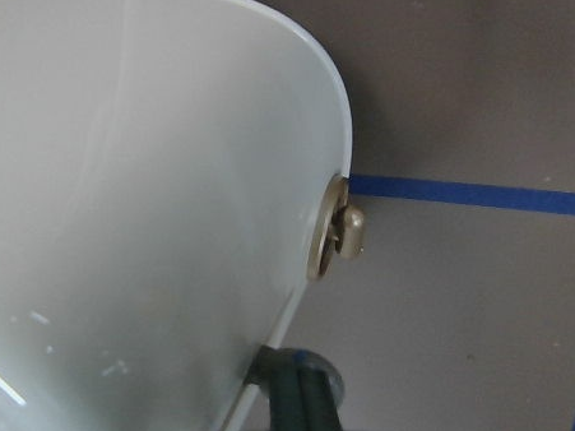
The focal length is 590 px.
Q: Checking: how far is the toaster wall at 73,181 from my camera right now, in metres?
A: The toaster wall at 73,181 sits about 0.127 metres away.
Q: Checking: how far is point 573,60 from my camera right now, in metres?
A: Point 573,60 sits about 0.198 metres away.
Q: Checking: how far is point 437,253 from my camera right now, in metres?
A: Point 437,253 sits about 0.264 metres away.
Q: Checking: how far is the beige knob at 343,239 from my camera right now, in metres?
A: The beige knob at 343,239 sits about 0.200 metres away.
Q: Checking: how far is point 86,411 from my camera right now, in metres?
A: Point 86,411 sits about 0.117 metres away.
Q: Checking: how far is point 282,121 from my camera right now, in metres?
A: Point 282,121 sits about 0.171 metres away.
